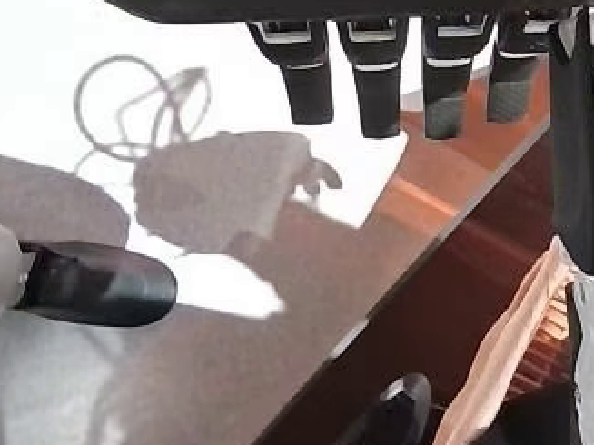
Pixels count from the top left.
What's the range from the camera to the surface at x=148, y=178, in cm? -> 54.3 centimetres.
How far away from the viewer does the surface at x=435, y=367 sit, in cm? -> 35.4 centimetres.
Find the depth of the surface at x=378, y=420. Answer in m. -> 0.306 metres.
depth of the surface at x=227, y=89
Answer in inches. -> 22.2 inches.
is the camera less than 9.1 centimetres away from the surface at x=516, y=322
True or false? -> False.
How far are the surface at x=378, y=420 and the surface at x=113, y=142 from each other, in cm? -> 34.8 centimetres.
